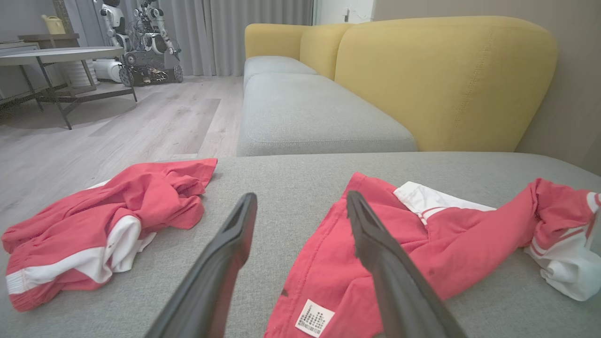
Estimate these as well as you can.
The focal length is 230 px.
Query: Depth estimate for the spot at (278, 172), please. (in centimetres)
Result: 41.3 cm
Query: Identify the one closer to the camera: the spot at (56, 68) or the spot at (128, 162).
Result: the spot at (128, 162)
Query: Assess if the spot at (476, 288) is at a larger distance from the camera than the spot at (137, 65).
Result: no
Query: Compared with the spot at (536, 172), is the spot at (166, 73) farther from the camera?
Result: yes
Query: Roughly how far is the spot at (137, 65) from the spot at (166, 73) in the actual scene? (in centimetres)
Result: 30.8 cm
